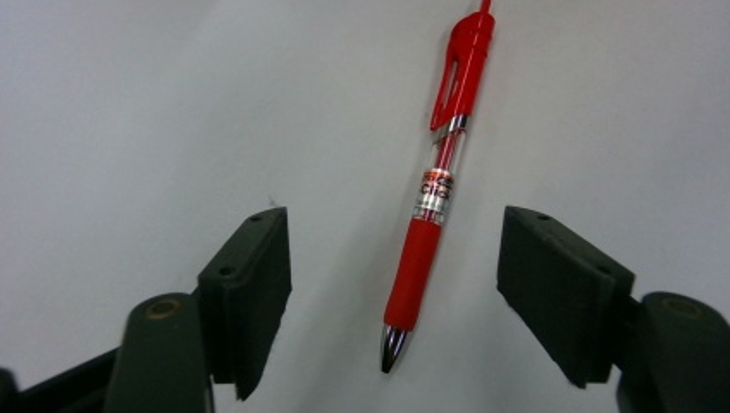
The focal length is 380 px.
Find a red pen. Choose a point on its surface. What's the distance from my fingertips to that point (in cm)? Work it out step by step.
Where the fingertips would meet: pixel (396, 231), depth ≈ 11.4 cm
Red pen: pixel (467, 49), depth ≈ 14.4 cm
Forward = object depth - fingertip depth = 14.4 - 11.4 = 3.0 cm
Right of the fingertips ≈ 3.0 cm
Down from the fingertips ≈ -6.8 cm
Distance = √(forward² + right² + down²) = √(3.0² + 3.0² + (-6.8)²) = 8.0 cm
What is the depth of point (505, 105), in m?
0.150
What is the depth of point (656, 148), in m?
0.143
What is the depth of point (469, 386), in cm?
13.2
